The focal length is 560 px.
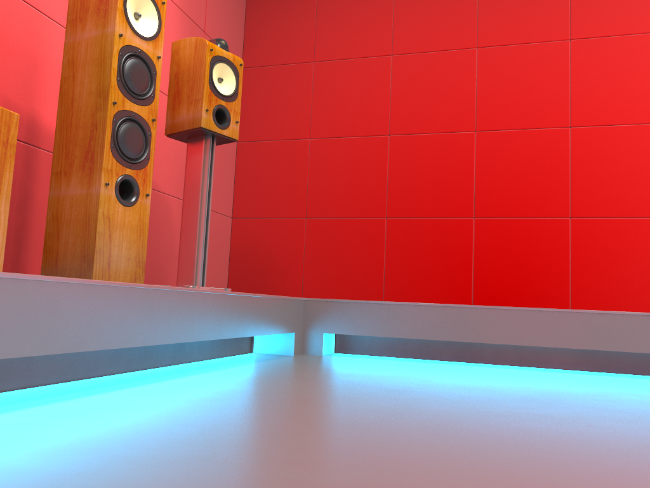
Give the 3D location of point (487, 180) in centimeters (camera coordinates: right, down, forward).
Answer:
(92, -36, 316)

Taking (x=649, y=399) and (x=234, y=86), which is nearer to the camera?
(x=649, y=399)

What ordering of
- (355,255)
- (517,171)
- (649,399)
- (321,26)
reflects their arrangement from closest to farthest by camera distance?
(649,399), (517,171), (355,255), (321,26)

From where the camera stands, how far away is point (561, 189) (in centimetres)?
305

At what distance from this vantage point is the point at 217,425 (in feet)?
3.29

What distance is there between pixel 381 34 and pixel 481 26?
593 mm

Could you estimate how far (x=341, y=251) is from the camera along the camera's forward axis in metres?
3.36

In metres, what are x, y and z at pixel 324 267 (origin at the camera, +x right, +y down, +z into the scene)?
(0.00, 0.14, 3.38)

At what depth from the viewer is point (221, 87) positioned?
2320mm

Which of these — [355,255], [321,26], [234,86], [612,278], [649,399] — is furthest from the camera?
[321,26]

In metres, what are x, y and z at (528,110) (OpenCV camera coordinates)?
(1.14, -0.75, 3.15)

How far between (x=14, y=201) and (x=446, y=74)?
239 cm

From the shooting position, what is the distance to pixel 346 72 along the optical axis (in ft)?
11.5

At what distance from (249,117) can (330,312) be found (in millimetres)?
1680

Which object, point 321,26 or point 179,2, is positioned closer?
point 179,2

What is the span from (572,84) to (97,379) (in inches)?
111

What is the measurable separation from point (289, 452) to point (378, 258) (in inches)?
98.1

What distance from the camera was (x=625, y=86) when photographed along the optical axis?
3.01 m

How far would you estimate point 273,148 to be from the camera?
3577 millimetres

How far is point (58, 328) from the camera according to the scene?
44.4 inches

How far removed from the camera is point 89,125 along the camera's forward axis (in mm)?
1712

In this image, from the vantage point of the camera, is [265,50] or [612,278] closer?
[612,278]

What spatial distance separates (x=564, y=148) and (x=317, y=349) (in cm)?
175
